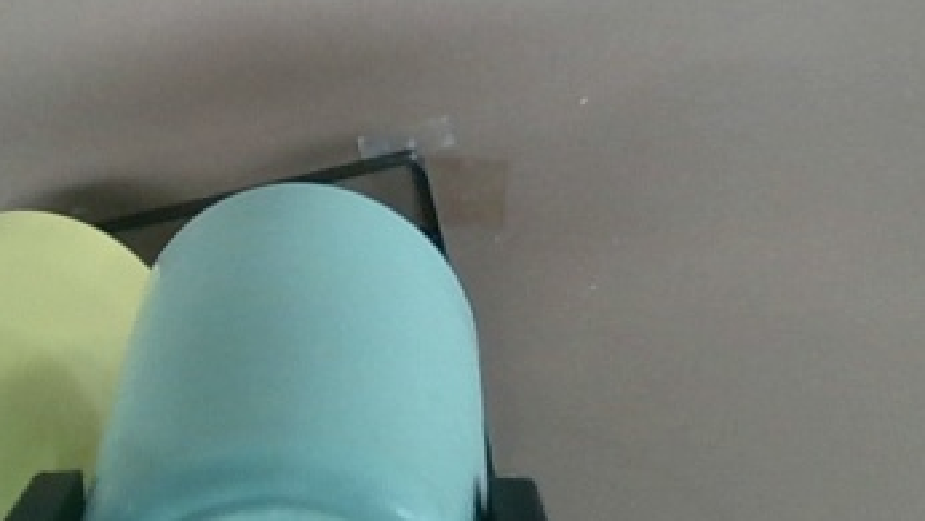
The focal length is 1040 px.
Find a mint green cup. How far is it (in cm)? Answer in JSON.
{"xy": [276, 498], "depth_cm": 12.5}
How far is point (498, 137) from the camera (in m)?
0.338
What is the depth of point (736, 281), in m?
0.350
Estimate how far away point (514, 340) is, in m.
0.355
